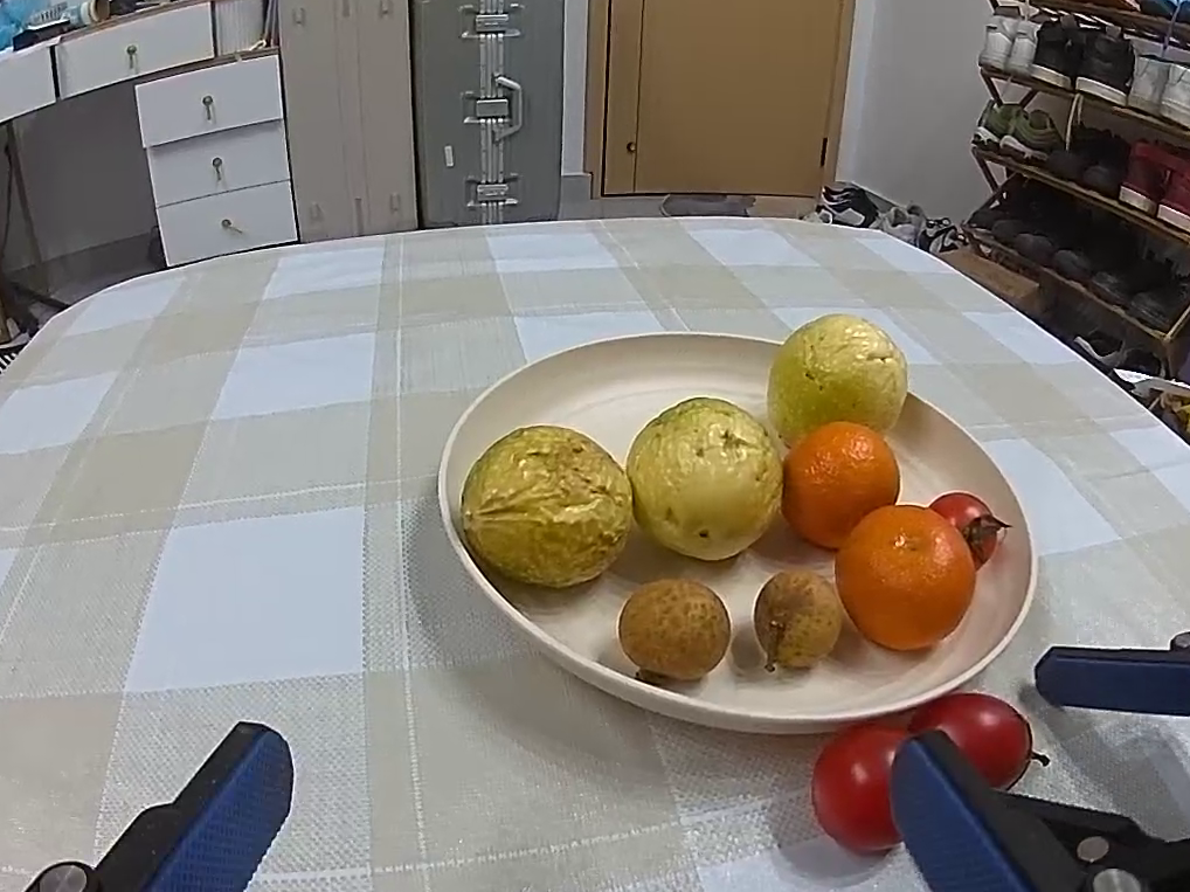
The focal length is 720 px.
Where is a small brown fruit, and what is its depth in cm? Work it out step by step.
Position in the image: (676, 629)
Endpoints: (618, 630), (730, 630)
Span in pixels = 730 - 618 = 112 px
Physical span ~ 3.3 cm
Depth = focal length * physical span / span in pixels = 720 * 3.3 / 112 = 21.2 cm
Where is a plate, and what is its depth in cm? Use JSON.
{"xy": [610, 387], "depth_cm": 34.7}
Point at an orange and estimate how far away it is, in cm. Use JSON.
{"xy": [903, 566], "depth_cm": 21.3}
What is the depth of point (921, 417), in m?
0.31
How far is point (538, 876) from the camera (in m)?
0.17
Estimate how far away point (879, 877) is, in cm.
17.0
